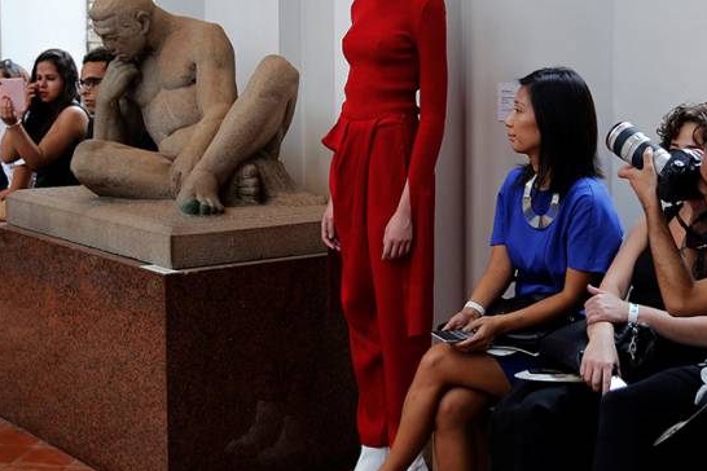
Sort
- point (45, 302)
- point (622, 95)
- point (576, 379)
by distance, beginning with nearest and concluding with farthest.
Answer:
point (576, 379)
point (622, 95)
point (45, 302)

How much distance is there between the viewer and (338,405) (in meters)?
4.85

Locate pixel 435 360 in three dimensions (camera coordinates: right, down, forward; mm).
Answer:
(229, 347, 3815)

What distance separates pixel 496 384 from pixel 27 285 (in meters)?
2.26

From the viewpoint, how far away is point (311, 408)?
4.77 m

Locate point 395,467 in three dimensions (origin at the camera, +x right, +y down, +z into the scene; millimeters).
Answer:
(125, 688, 4076)

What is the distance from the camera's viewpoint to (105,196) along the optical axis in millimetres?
5199

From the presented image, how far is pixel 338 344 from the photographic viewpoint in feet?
15.7

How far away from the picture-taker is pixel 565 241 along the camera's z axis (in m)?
3.77

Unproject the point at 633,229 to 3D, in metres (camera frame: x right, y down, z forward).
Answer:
(0.76, -0.02, 3.67)

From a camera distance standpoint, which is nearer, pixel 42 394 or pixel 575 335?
pixel 575 335

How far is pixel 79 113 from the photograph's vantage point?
628 cm

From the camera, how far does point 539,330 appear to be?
378 centimetres

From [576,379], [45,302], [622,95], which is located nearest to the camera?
[576,379]

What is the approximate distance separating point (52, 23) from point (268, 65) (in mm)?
4859

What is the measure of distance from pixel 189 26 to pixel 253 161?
1.98ft

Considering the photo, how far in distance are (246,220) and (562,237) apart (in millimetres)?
1277

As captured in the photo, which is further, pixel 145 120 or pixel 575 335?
pixel 145 120

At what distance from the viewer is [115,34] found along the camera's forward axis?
505 centimetres

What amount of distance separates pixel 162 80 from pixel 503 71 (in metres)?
1.39

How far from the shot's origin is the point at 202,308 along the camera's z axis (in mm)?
4471

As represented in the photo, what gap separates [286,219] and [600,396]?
1.59 metres

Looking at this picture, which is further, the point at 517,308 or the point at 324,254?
the point at 324,254
